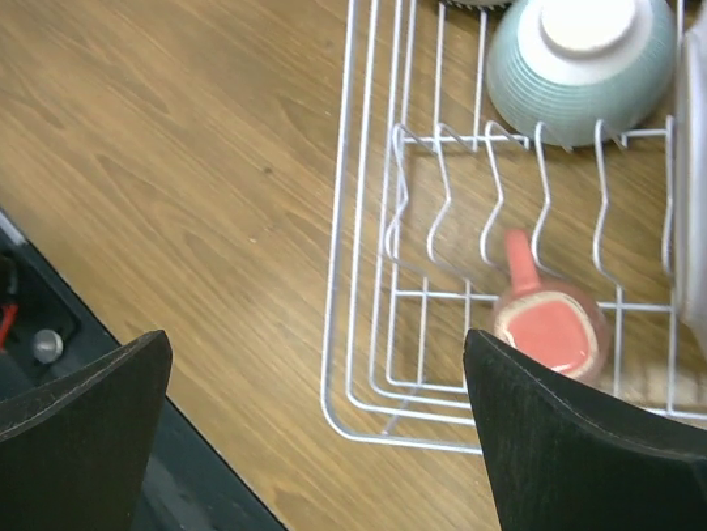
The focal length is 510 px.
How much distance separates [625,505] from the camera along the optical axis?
0.066 metres

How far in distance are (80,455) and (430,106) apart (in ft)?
1.135

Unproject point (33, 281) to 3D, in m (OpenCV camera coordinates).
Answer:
(-0.293, 0.015, 0.456)

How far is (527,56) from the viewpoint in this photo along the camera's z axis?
0.306m

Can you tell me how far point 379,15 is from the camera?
402 mm

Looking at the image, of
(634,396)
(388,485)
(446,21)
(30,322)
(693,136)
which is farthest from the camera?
(30,322)

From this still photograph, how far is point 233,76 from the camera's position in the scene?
43.1cm

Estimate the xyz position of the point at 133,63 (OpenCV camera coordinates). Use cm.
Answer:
(-20.0, -18.4, 46.0)

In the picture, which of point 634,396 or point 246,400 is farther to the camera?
point 246,400

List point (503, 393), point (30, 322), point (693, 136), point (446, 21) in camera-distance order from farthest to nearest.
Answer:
point (30, 322) > point (446, 21) > point (693, 136) > point (503, 393)

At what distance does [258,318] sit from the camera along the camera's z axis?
40.2 centimetres

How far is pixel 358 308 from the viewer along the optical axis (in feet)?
1.255

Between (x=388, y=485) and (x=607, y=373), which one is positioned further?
(x=388, y=485)

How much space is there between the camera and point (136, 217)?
442 mm

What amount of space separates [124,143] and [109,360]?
392mm

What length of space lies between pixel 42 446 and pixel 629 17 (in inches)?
12.69

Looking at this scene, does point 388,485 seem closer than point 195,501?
Yes

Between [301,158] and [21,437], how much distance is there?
1.142 ft

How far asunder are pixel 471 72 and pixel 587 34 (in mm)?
106

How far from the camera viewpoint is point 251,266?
40.8cm

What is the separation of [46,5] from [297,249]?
37.0cm

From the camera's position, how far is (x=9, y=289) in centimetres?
45.3

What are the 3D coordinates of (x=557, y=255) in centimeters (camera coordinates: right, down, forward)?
(13.8, -0.7, 35.1)
